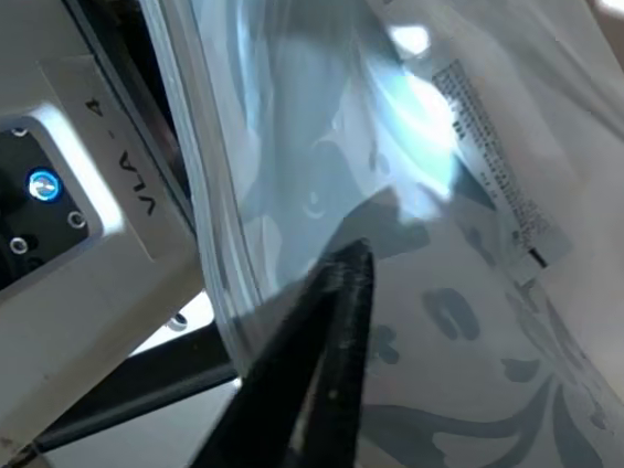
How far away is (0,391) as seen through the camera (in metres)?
0.247

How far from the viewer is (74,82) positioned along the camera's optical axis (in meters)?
0.366

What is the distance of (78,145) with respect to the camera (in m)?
0.352

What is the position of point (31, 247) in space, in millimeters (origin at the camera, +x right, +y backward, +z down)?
(-150, -427, 9)

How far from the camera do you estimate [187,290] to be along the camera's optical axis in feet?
1.255

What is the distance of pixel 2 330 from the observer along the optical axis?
0.856ft

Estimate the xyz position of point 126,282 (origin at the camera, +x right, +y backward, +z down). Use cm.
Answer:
(-8.0, -33.8, 2.2)

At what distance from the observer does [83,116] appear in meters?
0.363

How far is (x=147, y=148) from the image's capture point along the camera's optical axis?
40.4cm

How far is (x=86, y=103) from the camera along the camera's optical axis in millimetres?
369

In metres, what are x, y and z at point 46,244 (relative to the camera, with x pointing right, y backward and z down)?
(-0.142, -0.428, 0.007)

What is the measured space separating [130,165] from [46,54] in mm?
60

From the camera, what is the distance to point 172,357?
16.37 inches
